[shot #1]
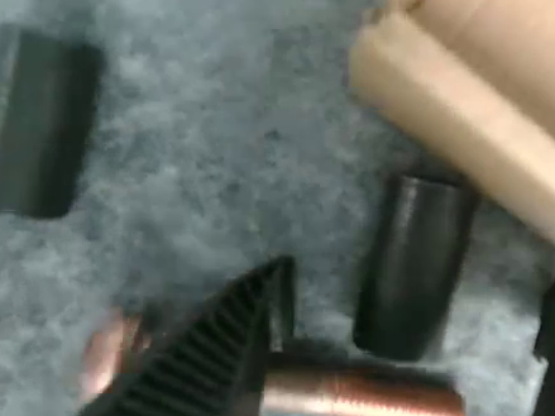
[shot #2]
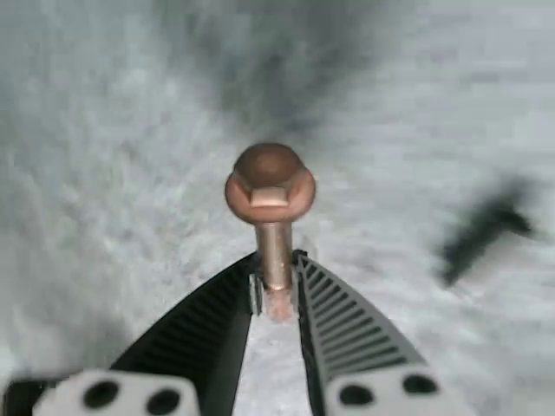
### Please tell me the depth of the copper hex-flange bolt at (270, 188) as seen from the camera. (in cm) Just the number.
8.9

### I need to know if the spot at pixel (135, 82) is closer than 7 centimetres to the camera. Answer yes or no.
no

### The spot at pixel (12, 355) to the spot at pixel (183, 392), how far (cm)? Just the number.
23.9

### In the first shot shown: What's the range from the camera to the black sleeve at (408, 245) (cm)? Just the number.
10.0

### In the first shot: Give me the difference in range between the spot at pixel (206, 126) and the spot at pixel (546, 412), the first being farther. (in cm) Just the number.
2.9

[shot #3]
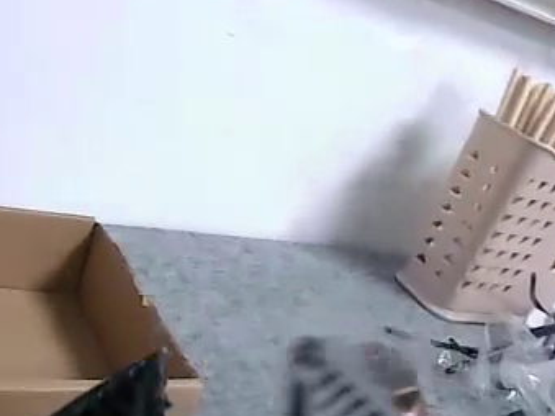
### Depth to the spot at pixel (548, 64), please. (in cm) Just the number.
72.3

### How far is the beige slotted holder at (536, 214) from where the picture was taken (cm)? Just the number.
63.0

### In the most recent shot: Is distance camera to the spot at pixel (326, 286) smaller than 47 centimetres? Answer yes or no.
no

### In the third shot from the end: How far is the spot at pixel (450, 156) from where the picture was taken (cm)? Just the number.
9.3

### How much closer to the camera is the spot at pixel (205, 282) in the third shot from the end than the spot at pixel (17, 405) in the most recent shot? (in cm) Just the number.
14.5

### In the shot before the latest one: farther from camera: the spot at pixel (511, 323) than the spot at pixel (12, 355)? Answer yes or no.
no

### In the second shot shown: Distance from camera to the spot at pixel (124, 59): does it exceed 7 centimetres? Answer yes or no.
yes

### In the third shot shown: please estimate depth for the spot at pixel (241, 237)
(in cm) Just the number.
62.2

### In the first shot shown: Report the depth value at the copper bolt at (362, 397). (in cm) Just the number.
11.1

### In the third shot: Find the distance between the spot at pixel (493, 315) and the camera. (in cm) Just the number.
66.1

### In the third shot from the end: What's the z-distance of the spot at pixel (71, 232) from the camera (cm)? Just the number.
12.1

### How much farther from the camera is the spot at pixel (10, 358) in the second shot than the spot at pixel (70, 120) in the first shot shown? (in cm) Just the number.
13.9

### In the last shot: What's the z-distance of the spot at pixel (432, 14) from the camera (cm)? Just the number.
62.0

